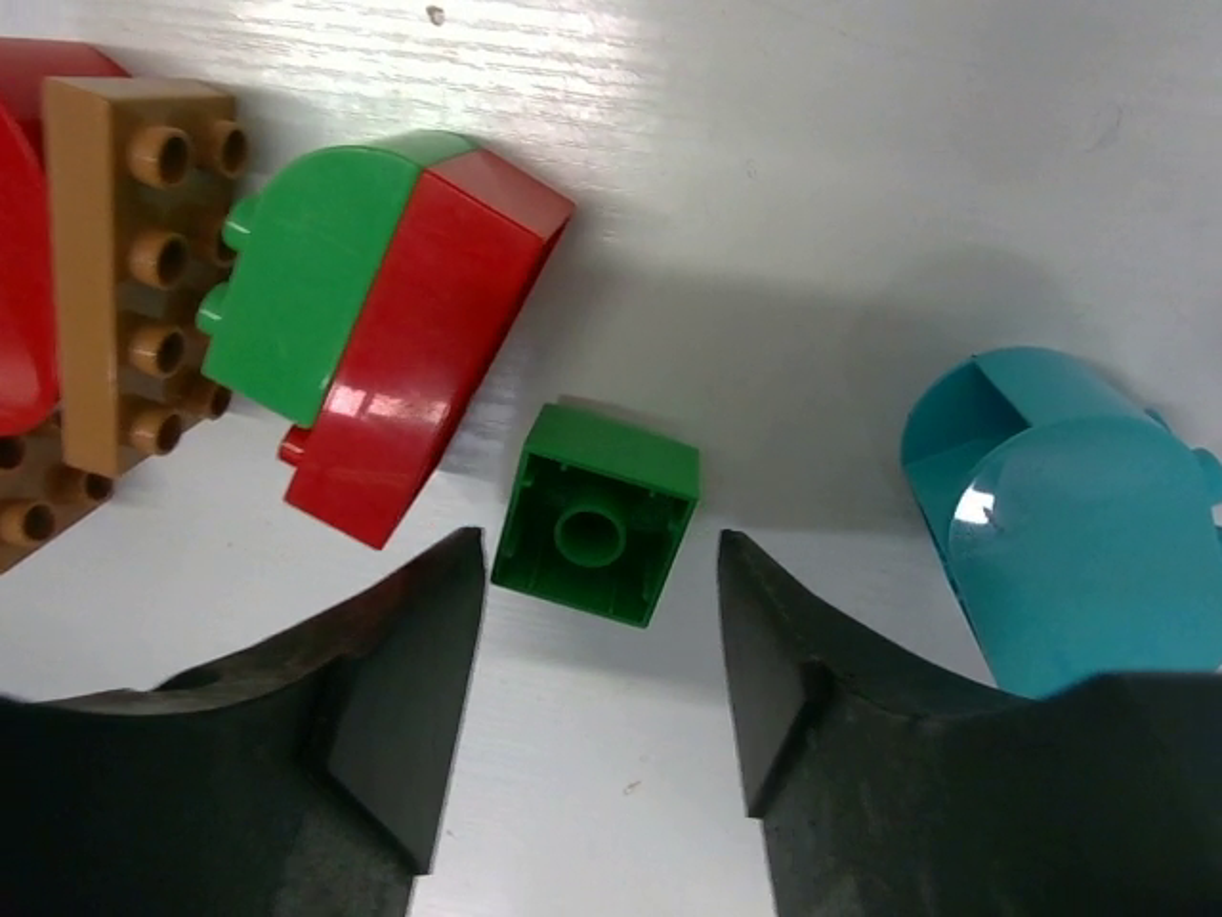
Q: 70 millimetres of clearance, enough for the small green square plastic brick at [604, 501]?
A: Yes
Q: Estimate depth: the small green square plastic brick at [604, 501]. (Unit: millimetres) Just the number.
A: 134
